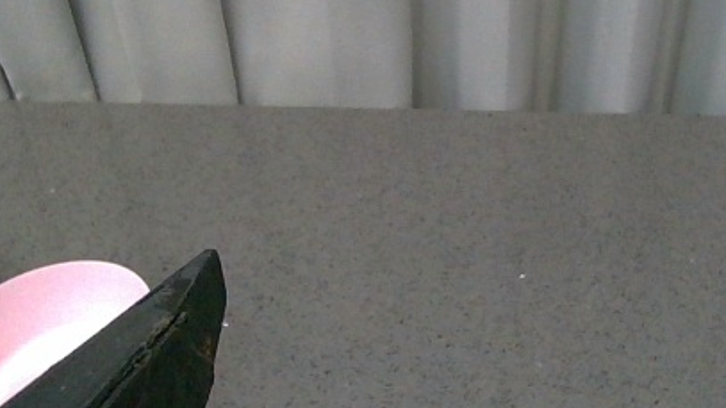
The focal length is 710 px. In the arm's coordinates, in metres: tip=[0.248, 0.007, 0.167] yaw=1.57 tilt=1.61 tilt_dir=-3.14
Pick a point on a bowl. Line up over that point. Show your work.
Bowl: pixel (36, 318)
Going straight down, the gripper lands: below the picture
Gap right in the picture ~ -0.271 m
Gap up in the picture ~ 0.250 m
Picture right, in the arm's axes = (cos(yaw), sin(yaw)) = (cos(1.57), sin(1.57)) = (0.001, 1.000)
Picture up, in the arm's axes = (-sin(yaw), cos(yaw)) = (-1.000, 0.001)
Move = gap right * picture right + gap up * picture up = -0.271 * (0.001, 1.000) + 0.250 * (-1.000, 0.001) = (-0.250, -0.271) m
Goal = tip + move = (0.248, 0.007) + (-0.250, -0.271) = (-0.002, -0.264) m
Length of the move = sqrt((-0.250)**2 + (-0.271)**2) = 0.369 m
Lined up before moving (within 0.02 m)? 0.369 >= 0.02, so no
